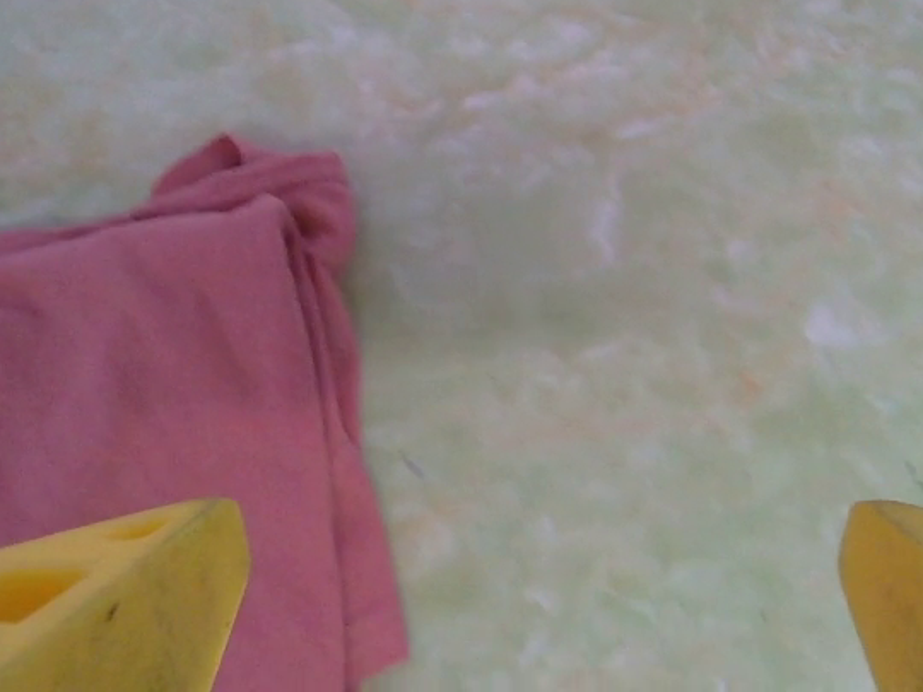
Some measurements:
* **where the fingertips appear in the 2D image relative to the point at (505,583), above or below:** above
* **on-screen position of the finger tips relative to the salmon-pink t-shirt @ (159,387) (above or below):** below
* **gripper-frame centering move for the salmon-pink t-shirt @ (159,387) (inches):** left: 5; down: 3
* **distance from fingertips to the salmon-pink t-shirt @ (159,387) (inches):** 7
